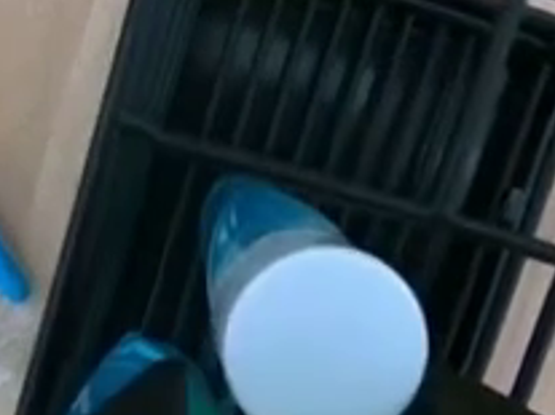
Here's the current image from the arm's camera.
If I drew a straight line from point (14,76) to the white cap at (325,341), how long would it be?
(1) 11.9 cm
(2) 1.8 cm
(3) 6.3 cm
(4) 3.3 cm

1

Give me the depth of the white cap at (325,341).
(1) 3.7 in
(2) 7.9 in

1

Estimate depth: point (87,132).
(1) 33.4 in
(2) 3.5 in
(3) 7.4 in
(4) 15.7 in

3

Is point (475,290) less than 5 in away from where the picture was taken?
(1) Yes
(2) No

2

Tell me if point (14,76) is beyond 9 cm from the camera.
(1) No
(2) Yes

2

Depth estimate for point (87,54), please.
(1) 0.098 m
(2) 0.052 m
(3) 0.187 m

3

